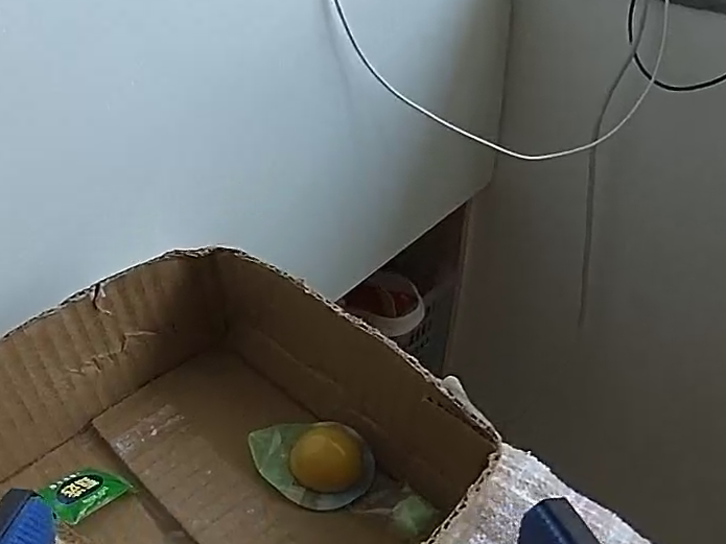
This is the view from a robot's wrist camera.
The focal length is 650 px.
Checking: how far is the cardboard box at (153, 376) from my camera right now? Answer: Around 30.2 centimeters.
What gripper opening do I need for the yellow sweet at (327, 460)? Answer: Around 2.9 centimeters.
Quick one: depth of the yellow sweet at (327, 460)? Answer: Around 24.6 centimeters.
